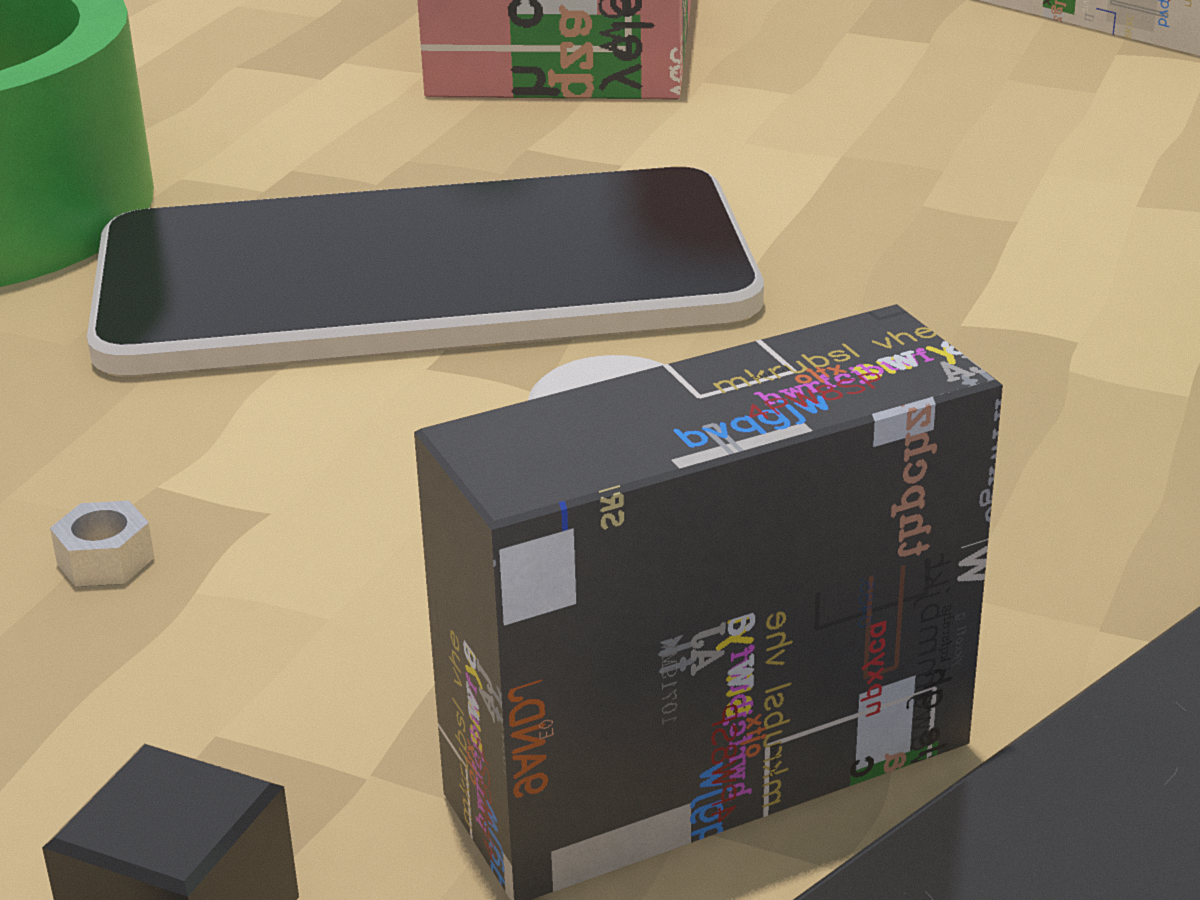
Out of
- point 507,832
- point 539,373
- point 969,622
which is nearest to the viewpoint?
point 507,832

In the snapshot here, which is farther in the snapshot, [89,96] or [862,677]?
[89,96]

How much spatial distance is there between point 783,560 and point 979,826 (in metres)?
0.053

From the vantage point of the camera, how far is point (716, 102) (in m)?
0.581

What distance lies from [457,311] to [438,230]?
4.2 cm

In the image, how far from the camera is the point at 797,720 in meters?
0.322

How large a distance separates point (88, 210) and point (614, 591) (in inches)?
10.12

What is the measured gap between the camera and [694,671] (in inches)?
12.09

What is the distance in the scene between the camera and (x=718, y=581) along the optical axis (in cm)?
30.0

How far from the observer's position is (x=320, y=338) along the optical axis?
17.93 inches

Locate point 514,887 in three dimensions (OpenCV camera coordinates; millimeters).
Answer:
(-13, 66, 312)

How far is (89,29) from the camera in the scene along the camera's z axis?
19.88 inches

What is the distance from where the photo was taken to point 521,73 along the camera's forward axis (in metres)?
0.582

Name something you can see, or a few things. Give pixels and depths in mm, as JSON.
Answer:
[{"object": "phone", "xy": [417, 271], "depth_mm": 478}]

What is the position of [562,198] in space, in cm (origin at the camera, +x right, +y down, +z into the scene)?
(-0.9, -6.2, 51.0)

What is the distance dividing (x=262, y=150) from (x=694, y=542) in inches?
11.81

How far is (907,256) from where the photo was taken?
0.497 metres

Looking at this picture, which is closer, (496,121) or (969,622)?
(969,622)
